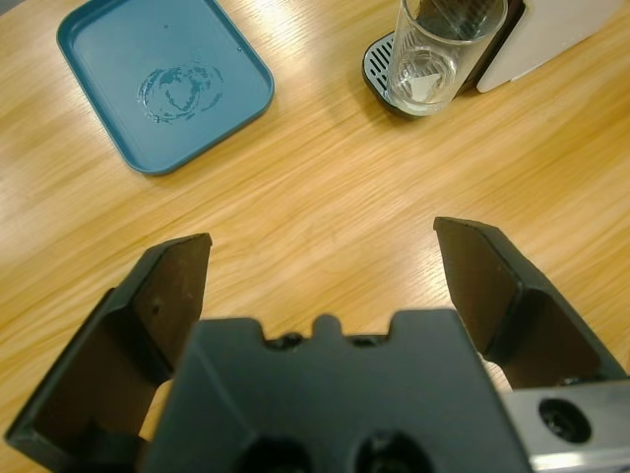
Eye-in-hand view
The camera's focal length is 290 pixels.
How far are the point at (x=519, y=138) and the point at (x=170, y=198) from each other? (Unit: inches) 14.0 inches
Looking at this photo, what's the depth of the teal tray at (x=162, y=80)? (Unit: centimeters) 31.0 centimeters
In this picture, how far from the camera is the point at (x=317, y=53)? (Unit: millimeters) 313 millimeters
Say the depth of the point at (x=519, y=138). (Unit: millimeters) 293 millimeters
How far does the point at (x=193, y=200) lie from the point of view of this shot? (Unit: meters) 0.290 meters
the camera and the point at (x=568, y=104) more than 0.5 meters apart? No
